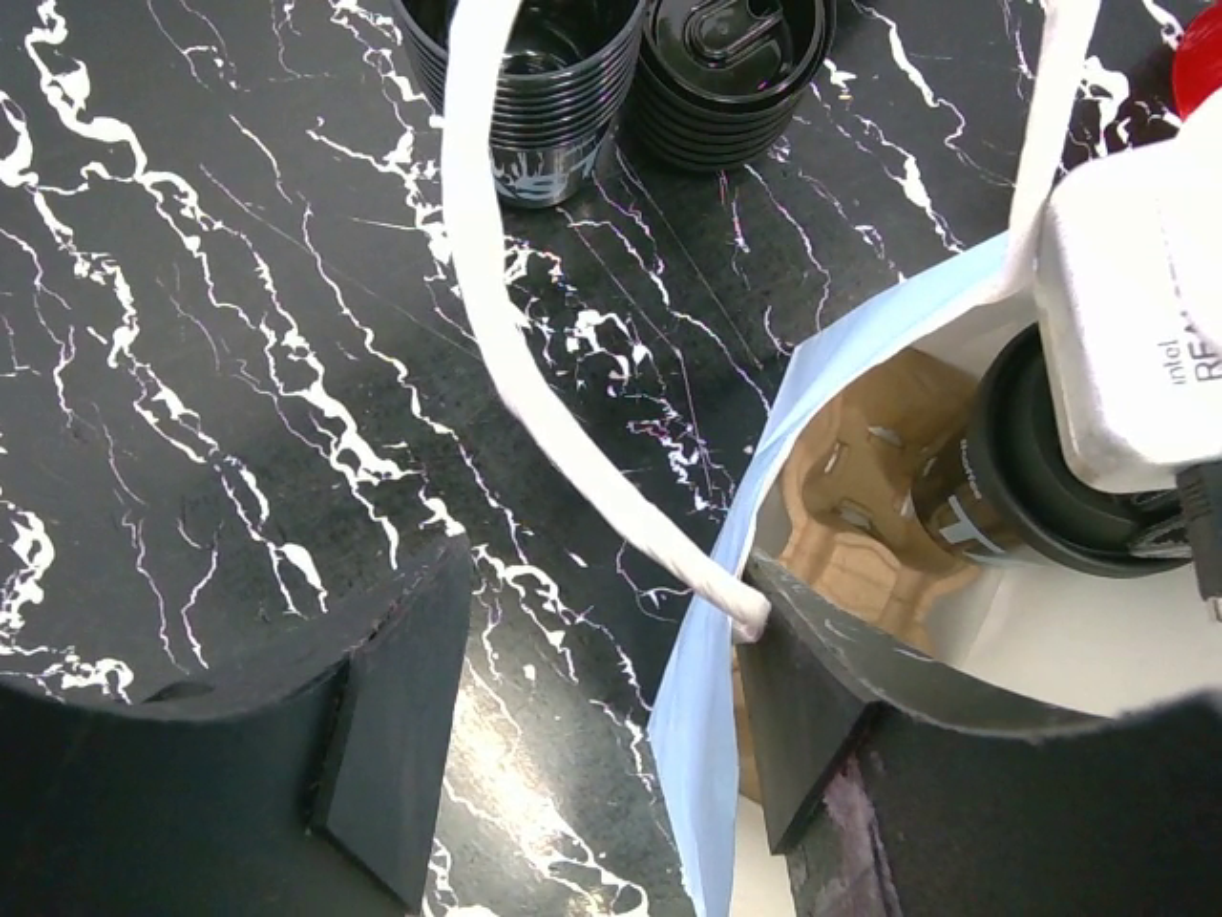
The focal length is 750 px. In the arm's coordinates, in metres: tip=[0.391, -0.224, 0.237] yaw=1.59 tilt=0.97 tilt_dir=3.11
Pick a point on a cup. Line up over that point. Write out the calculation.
Cup: at (1041, 480)
Spot straight below the gripper: (570, 550)
Offset right in the image ≈ 0.140 m
Offset up in the image ≈ 0.024 m
Image right, in the arm's axes = (cos(yaw), sin(yaw)) = (cos(1.59), sin(1.59)) = (-0.019, 1.000)
Image up, in the arm's axes = (-sin(yaw), cos(yaw)) = (-1.000, -0.019)
Move = offset right × image right + offset up × image up = 0.140 × (-0.019, 1.000) + 0.024 × (-1.000, -0.019) = (-0.027, 0.140) m
Target = tip + move = (0.391, -0.224) + (-0.027, 0.140) = (0.364, -0.084) m
Distance to move = √((-0.027)² + 0.140²) = 0.143 m
Lined up before moving (within 0.02 m)? 0.143 ≥ 0.02, so no
